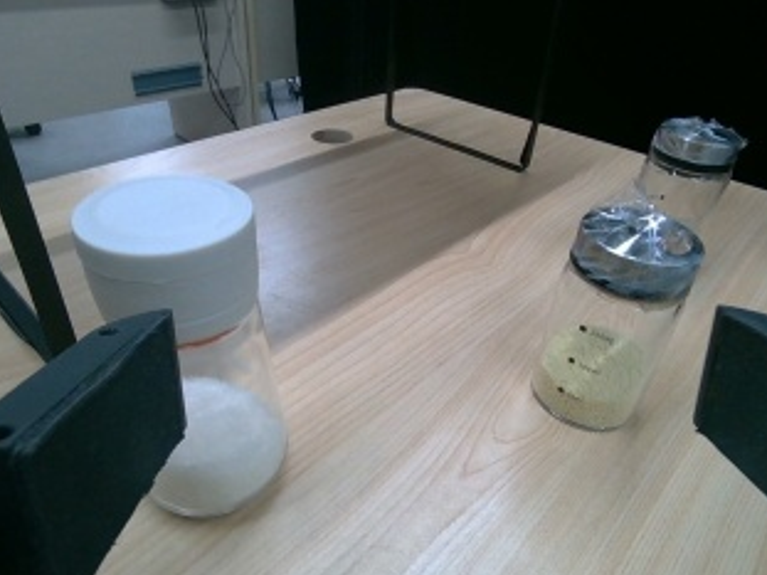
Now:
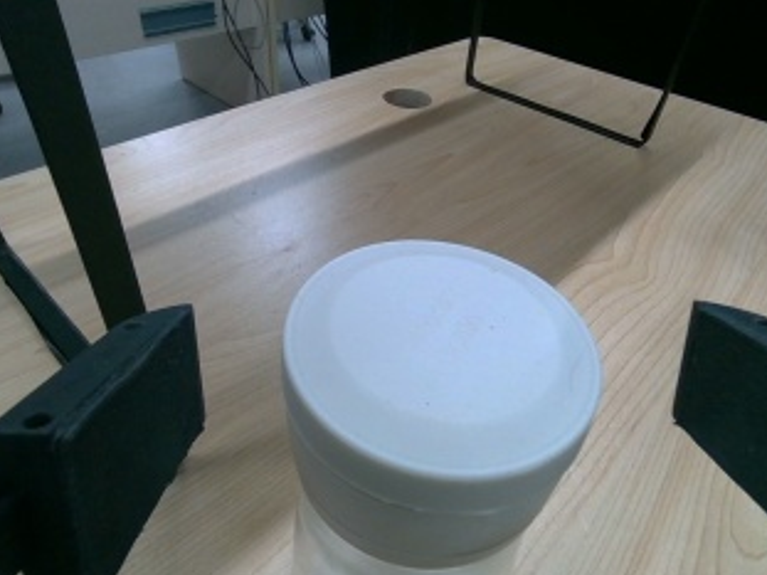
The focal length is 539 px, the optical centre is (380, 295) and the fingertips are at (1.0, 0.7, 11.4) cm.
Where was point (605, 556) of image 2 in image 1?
[388, 442]
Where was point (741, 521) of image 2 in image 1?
[503, 421]
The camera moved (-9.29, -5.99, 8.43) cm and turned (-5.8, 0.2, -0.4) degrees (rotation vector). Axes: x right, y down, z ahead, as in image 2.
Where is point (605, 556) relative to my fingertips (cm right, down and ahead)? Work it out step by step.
Same point in image 1: (388, 442)
Lens distortion: small
Corrected for the turn = (388, 442) rotated by (5.8, -0.2, 0.4) degrees = (385, 385)
Disparity in x = 385 - 605 = -220 px
Pixels from centre = 385 - 380 = 5 px
Depth = (focal length * move right - pixels from centre * move ahead) / disparity = (539 * (-9.29) - 5 * 8.43) / (-220) = (-5007.31 - 42.15) / (-220) = -5049.46 / (-220) = 23.0 cm
Right of the camera ~ 9.7 cm
Down from the camera ~ 11.3 cm
Offset = (right, down, depth) - fingertips = (9.7, 11.3, 23.0) - (1.0, 0.7, 11.4) = (8.7, 10.6, 11.6) cm
Is that point where the fingertips would close? no
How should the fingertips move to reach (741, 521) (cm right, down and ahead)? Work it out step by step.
Same point in image 1: (503, 421)
Lens distortion: small
Corrected for the turn = (503, 421) rotated by (5.8, -0.2, 0.4) degrees = (498, 365)
Disparity in x = 498 - 741 = -243 px
Pixels from centre = 498 - 380 = 118 px
Depth = (focal length * move right - pixels from centre * move ahead) / disparity = (539 * (-9.29) - 118 * 8.43) / (-243) = (-5007.31 - 994.74) / (-243) = -6002.05 / (-243) = 24.7 cm
Right of the camera ~ 16.7 cm
Down from the camera ~ 10.5 cm
Offset = (right, down, depth) - fingertips = (16.7, 10.5, 24.7) - (1.0, 0.7, 11.4) = (15.7, 9.8, 13.3) cm
Is that point where the fingertips would close? no
